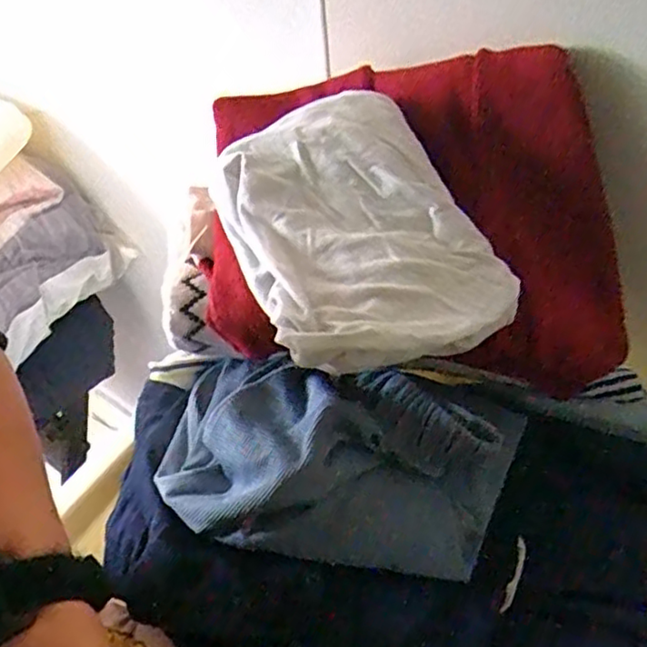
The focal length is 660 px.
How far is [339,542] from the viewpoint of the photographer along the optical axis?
0.385 metres

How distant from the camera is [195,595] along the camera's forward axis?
39.5 centimetres

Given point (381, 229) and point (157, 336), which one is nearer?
point (381, 229)

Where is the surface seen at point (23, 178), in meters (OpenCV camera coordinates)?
(-0.430, -0.207, 0.946)

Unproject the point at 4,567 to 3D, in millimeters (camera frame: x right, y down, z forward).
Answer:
(-124, 95, 258)

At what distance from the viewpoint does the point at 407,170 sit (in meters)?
0.392

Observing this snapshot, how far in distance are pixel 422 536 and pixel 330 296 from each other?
0.513 ft

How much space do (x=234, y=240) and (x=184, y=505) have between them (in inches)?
6.37

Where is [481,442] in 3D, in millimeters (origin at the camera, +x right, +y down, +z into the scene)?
(94, 71, 394)

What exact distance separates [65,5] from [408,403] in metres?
0.747

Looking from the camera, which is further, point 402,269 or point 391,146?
point 391,146

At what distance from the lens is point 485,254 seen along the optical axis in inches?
14.86

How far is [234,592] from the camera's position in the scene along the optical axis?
1.282 ft

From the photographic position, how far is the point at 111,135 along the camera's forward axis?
933 mm

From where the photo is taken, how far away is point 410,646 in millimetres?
371

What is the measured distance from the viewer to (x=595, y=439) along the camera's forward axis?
43.2 centimetres

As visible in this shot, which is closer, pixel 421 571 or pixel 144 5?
pixel 421 571

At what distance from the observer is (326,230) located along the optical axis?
372 millimetres

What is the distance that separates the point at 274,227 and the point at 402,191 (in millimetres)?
76

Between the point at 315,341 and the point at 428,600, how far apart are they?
0.573ft

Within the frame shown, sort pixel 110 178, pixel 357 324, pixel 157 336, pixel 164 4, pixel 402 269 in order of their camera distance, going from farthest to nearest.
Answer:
pixel 157 336 > pixel 110 178 > pixel 164 4 > pixel 402 269 > pixel 357 324

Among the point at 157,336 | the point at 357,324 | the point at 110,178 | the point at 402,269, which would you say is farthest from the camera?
the point at 157,336

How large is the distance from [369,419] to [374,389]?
0.090 feet
